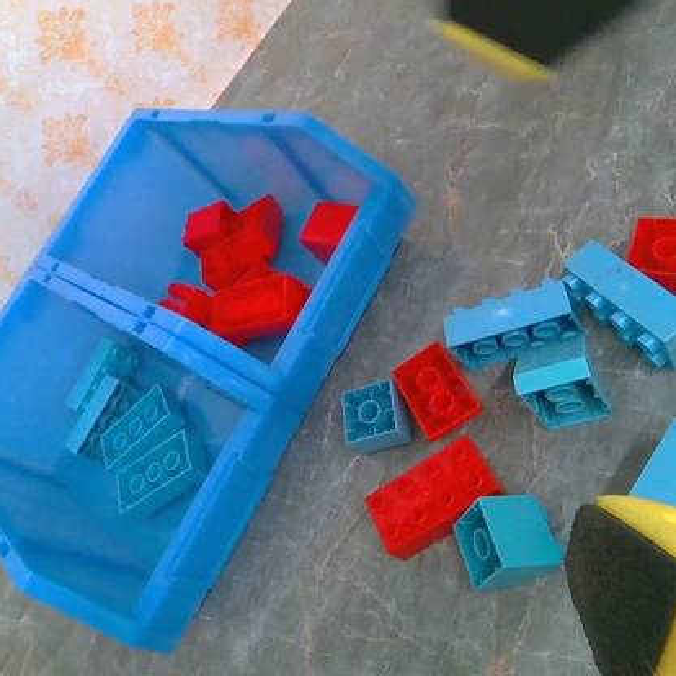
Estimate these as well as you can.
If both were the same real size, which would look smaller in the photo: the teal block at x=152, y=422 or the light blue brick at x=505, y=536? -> The teal block.
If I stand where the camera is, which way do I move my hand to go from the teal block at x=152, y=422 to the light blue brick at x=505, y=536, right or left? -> Right.
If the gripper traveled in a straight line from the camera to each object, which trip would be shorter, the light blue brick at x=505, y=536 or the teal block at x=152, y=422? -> The light blue brick.
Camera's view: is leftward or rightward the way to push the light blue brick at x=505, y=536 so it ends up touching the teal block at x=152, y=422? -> Leftward.
